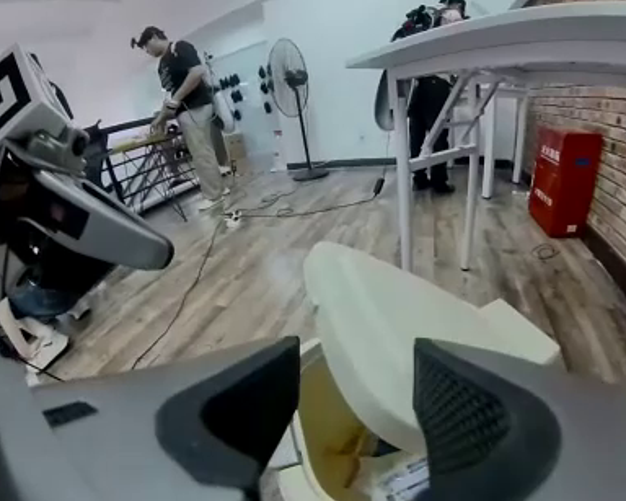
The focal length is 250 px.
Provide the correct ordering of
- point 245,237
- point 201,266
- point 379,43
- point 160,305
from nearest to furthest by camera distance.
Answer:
point 160,305, point 201,266, point 245,237, point 379,43

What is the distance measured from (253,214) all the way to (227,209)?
372 mm

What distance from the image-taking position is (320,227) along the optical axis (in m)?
1.48

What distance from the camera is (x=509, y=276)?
30.18 inches

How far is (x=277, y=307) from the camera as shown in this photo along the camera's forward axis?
0.96 meters

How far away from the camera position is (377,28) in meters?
1.75

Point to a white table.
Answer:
(615, 38)

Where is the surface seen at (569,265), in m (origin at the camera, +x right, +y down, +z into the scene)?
(1.055, 0.097, 0.691)

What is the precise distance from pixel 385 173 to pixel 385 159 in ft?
1.09

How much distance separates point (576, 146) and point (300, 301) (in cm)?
136.8

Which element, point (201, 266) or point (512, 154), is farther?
point (512, 154)

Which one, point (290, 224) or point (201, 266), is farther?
point (290, 224)

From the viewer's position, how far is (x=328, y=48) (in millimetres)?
2061

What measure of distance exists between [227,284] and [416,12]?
1837mm

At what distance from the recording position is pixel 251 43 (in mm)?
3914

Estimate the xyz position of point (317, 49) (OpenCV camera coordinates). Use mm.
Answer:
(-31, -2120, 2118)

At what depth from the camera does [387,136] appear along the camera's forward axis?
7.509ft

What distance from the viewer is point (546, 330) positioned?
534 millimetres
